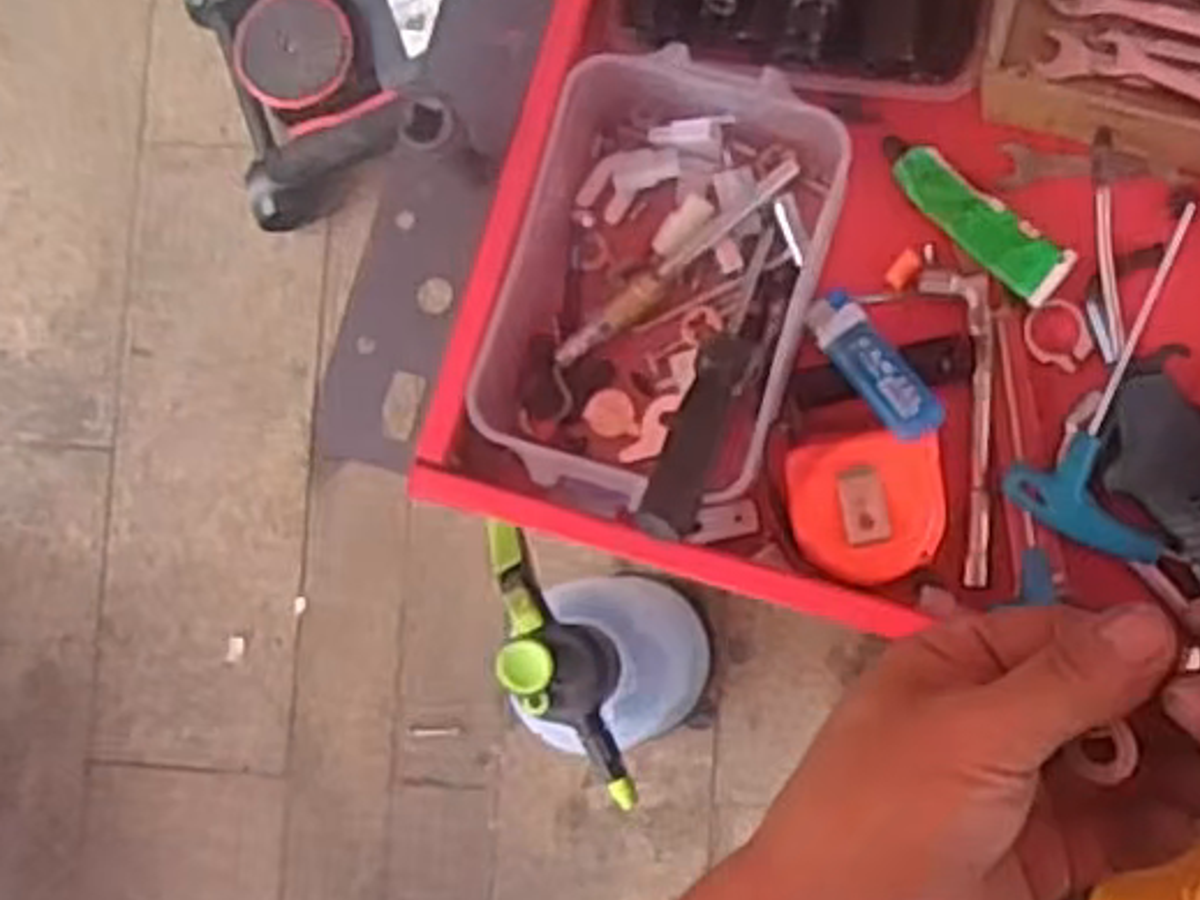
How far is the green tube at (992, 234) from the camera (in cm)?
62.5
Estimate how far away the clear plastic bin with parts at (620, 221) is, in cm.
62.4
